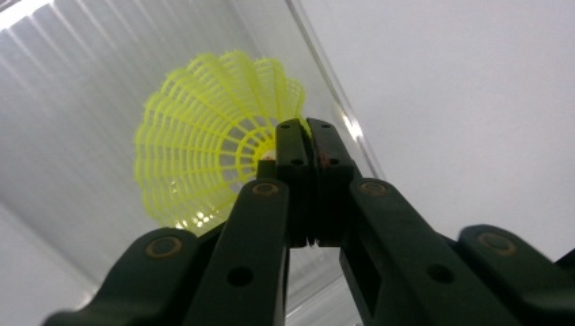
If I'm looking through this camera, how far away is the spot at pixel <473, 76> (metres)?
~0.191 metres
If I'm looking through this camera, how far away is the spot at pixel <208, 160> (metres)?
~0.145 metres
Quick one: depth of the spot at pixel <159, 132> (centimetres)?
~13.9 centimetres
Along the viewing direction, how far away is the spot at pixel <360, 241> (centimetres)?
~7.4 centimetres
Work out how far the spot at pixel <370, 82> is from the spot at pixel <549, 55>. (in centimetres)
~13.7 centimetres
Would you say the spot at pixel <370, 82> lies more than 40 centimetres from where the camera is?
no
